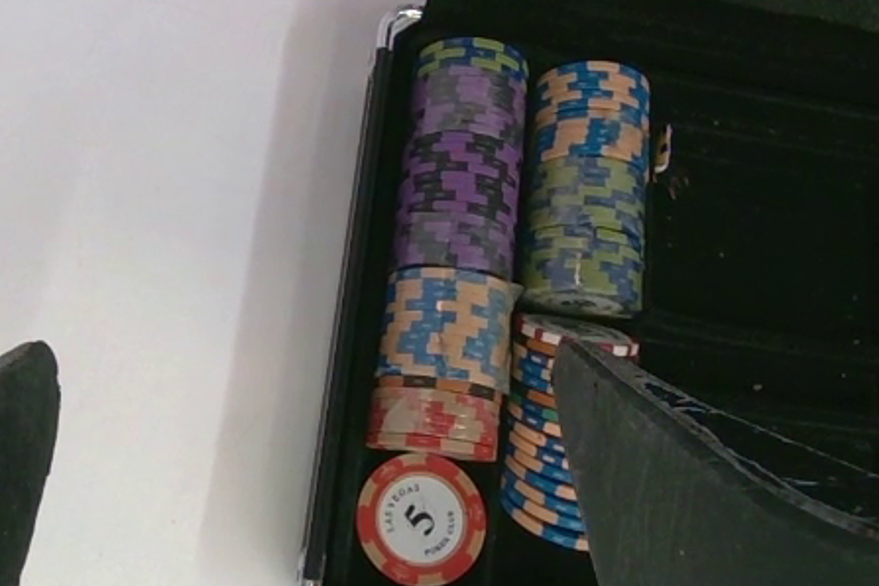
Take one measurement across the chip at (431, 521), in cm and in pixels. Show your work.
Real size ≈ 4.0 cm
Endpoints: (356, 521), (486, 521)
Size in pixels = 486 - 356 = 130 px
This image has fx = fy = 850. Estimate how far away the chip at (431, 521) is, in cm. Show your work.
Distance from the camera = focal length * real size / size in pixels = 850 * 4.0 / 130 = 26.2 cm
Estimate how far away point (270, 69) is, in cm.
32.0
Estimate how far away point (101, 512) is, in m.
0.273
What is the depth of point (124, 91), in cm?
31.2
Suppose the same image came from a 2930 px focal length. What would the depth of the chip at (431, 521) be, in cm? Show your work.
Distance from the camera = focal length * real size / size in pixels = 2930 * 4.0 / 130 = 90.2 cm
